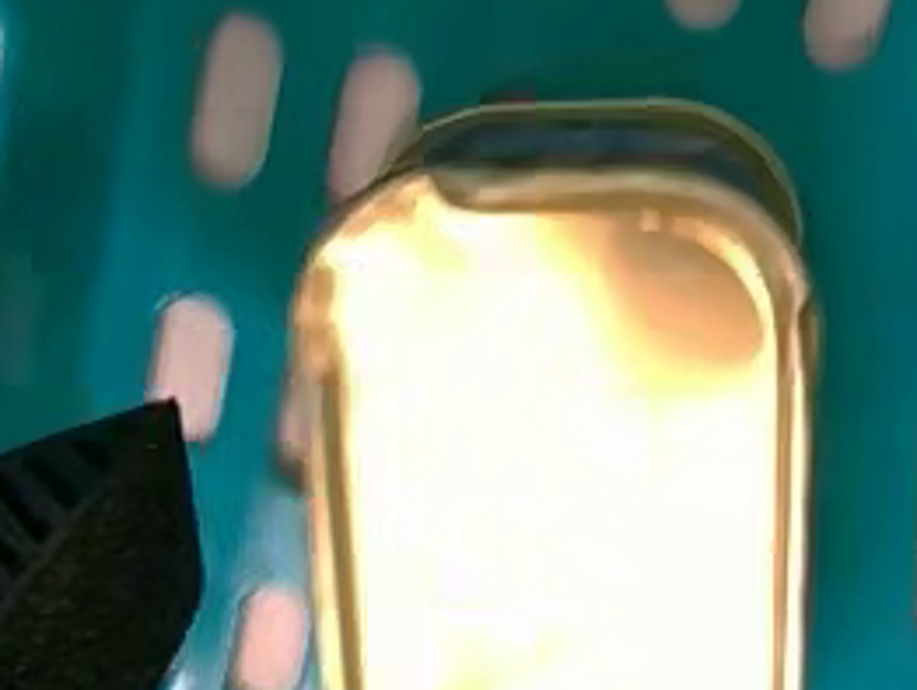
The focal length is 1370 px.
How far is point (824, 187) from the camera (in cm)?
17.5
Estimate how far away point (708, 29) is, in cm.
16.8
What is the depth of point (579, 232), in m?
0.128
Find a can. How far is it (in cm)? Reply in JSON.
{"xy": [561, 600], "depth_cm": 14.1}
